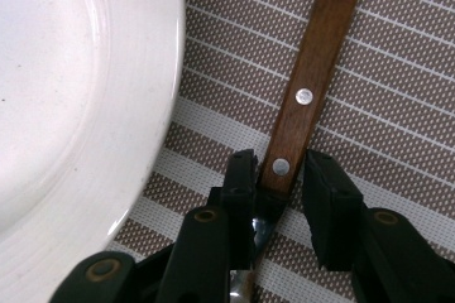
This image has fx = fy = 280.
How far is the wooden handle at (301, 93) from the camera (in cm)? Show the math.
True size ≈ 1.3 cm
Edges: (287, 89), (323, 100)
Size in pixels = √((323 - 287)² + (100 - 89)²) = 38 px
Distance from the camera = focal length · true size / size in pixels = 280 · 1.3 / 38 = 9.6 cm
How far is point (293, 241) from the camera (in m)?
0.114
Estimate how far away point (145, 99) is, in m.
0.090
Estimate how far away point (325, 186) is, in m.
0.073
